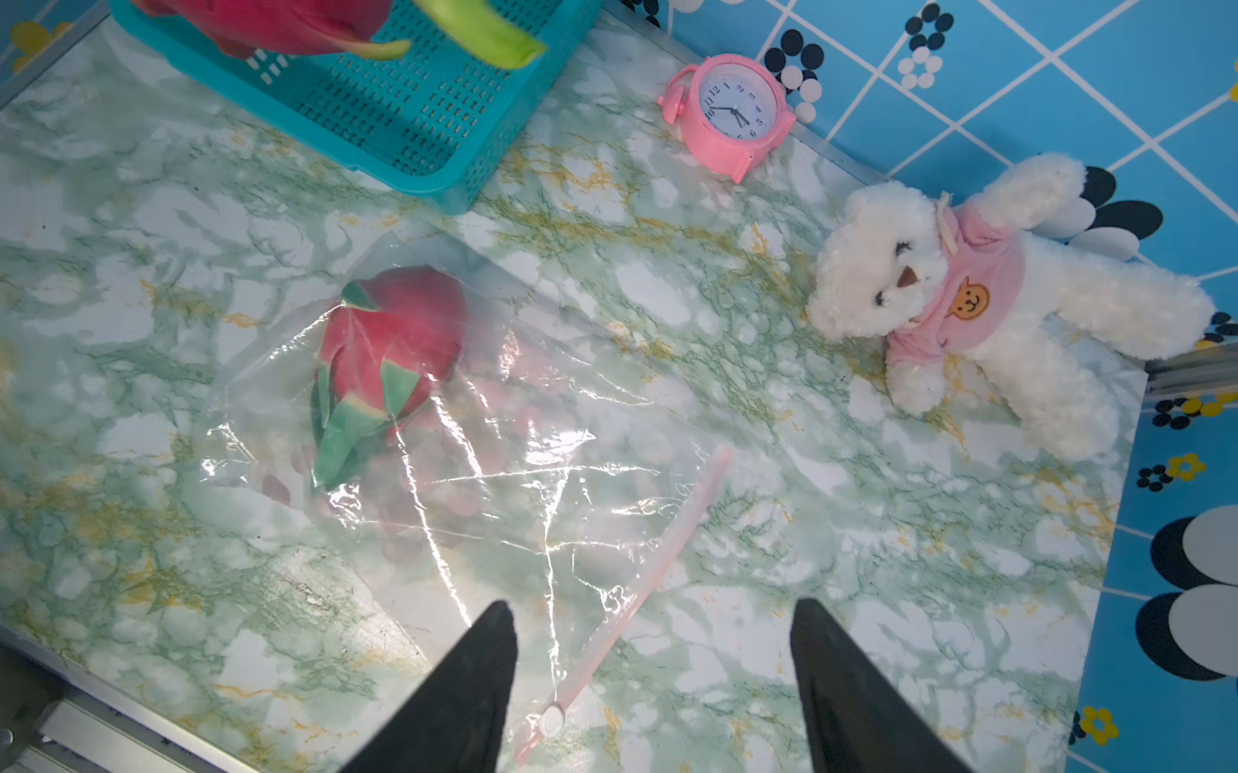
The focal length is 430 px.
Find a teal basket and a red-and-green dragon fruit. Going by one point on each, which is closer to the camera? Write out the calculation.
Teal basket: pixel (423, 119), depth ≈ 42.4 cm
Red-and-green dragon fruit: pixel (393, 339), depth ≈ 31.7 cm
Compare the depths: 31.7 < 42.4
Closer to the camera: red-and-green dragon fruit
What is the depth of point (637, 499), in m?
0.393
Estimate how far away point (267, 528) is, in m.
0.335
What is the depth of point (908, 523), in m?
0.439
